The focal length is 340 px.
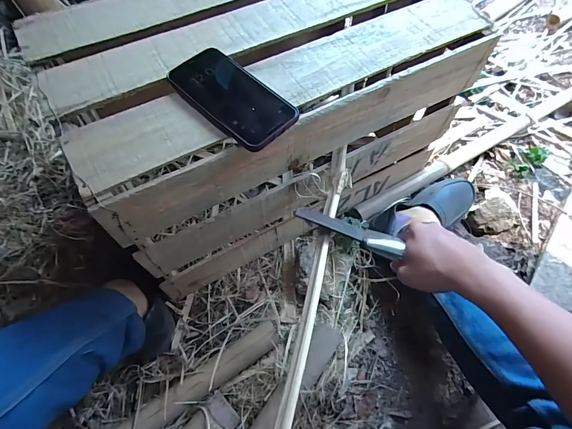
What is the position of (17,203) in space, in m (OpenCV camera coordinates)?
(-0.574, -0.024, 0.731)

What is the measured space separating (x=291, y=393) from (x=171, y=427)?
12.05 inches

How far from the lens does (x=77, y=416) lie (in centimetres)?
53.9

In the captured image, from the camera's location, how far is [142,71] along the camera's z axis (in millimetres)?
432

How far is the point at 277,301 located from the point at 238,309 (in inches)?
2.90

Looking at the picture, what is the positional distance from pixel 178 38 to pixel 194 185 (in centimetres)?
21.8

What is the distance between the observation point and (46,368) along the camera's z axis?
395 mm

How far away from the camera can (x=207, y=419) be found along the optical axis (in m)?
0.500

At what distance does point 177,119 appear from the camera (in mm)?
397

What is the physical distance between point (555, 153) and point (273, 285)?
2.502 ft

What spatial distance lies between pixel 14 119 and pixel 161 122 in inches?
26.50

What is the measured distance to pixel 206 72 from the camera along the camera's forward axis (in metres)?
0.416

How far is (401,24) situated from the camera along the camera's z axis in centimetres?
49.2

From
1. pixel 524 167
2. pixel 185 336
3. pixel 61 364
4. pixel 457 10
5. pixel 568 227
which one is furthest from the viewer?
pixel 524 167

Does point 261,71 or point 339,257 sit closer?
point 261,71

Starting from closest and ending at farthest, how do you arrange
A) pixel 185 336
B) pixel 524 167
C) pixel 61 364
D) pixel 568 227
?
1. pixel 61 364
2. pixel 185 336
3. pixel 568 227
4. pixel 524 167

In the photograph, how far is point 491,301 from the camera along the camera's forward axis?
340mm

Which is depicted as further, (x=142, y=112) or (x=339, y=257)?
(x=339, y=257)

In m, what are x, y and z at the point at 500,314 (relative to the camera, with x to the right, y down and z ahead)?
(0.209, 0.097, 0.334)

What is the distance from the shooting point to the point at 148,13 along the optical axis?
500mm

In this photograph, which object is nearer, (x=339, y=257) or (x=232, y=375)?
(x=232, y=375)

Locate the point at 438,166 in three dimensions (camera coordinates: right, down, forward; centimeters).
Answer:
(33.4, -10.6, 75.0)

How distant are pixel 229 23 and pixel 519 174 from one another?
2.384ft
